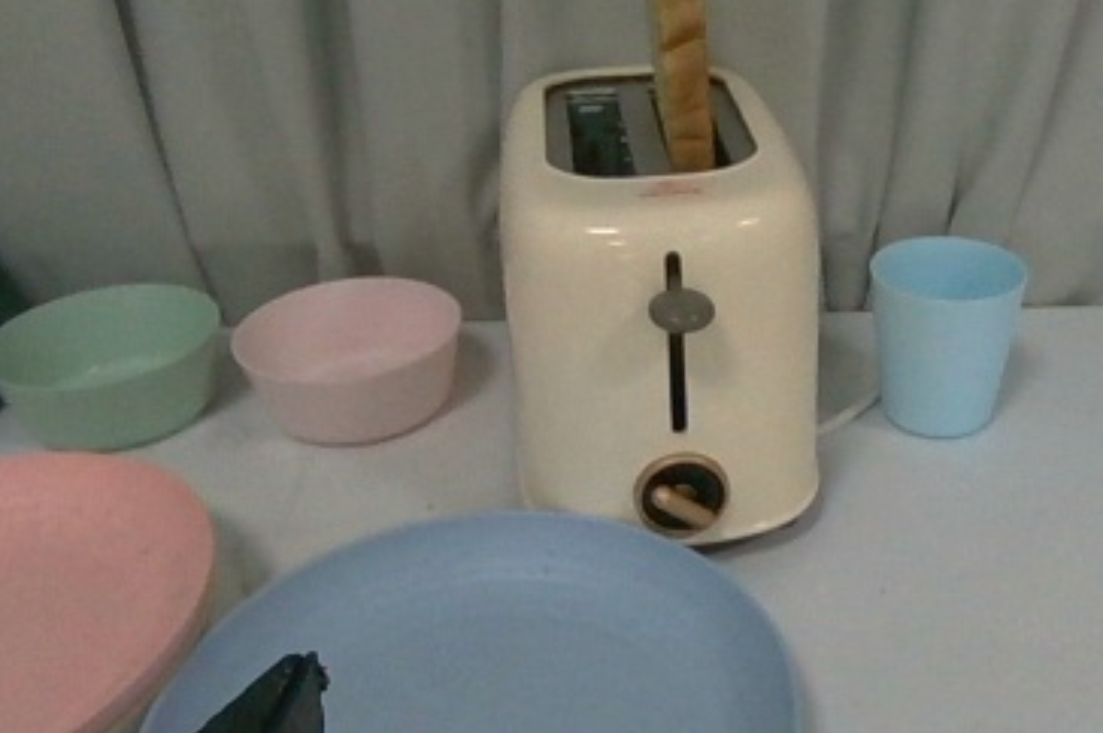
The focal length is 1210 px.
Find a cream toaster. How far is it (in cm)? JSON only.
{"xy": [659, 283], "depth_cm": 46.2}
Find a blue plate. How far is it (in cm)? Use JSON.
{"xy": [565, 716], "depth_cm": 44.9}
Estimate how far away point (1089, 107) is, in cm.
64.7
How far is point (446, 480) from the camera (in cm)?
59.2
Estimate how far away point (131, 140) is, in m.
0.65
